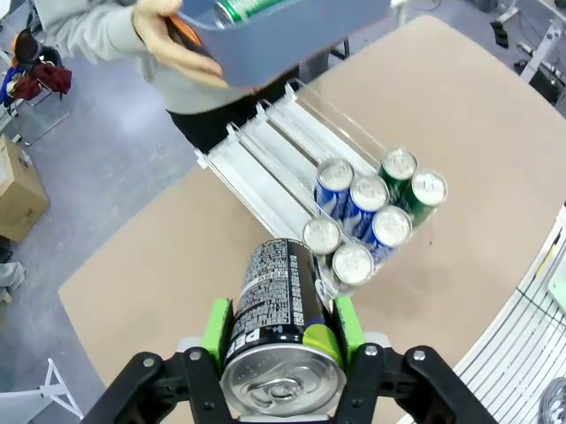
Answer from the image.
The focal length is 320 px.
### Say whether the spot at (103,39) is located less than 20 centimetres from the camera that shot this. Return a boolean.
false

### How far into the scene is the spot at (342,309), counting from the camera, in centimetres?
Depth: 13.3 centimetres.

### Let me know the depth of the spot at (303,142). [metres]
That's 0.597 metres.

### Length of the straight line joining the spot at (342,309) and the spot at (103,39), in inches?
I get 18.1 inches.

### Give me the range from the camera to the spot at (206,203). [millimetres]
Looks like 578 millimetres.

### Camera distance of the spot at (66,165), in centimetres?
The depth is 176.3 centimetres.

